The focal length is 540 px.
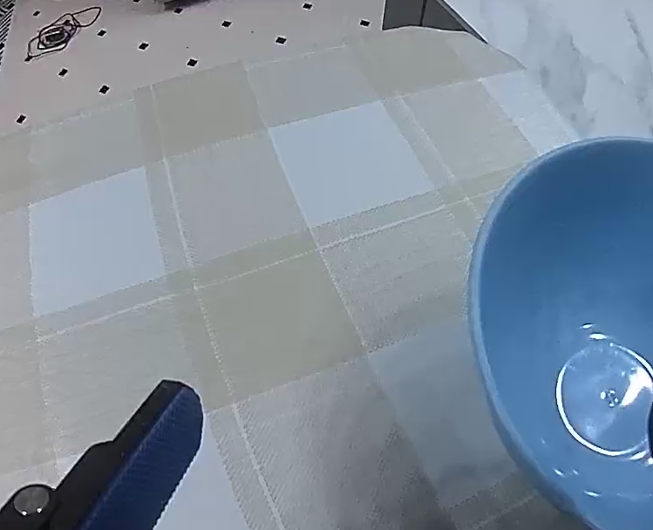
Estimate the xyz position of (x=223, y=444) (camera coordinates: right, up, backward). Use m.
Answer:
(-0.047, -0.079, -0.225)

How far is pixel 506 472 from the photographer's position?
210mm

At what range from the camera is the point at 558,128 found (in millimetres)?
329

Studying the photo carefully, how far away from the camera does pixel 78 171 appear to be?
317mm

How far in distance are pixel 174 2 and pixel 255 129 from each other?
4.051 ft

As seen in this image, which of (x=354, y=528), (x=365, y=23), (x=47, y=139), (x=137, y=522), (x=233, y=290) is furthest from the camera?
(x=365, y=23)

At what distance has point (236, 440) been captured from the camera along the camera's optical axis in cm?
22.6

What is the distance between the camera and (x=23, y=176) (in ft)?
1.035

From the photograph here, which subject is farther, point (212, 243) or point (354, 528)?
point (212, 243)

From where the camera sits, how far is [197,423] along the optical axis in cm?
10.8

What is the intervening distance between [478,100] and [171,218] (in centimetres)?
21.7

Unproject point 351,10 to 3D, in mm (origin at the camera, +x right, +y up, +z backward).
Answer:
(47, 657, -1272)

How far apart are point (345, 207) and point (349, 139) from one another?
55 mm

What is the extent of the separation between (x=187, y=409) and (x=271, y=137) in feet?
0.814

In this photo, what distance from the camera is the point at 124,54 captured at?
1183 millimetres

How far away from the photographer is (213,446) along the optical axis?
22.4 centimetres

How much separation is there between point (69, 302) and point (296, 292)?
125mm

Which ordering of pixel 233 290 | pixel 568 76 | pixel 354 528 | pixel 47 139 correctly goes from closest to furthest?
pixel 354 528
pixel 233 290
pixel 47 139
pixel 568 76

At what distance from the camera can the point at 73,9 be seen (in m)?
1.341

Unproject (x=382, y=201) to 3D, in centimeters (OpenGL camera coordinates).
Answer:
(3.1, 3.5, -29.7)

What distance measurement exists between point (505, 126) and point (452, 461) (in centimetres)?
22.0

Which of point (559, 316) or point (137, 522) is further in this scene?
point (559, 316)

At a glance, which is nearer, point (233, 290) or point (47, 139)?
point (233, 290)
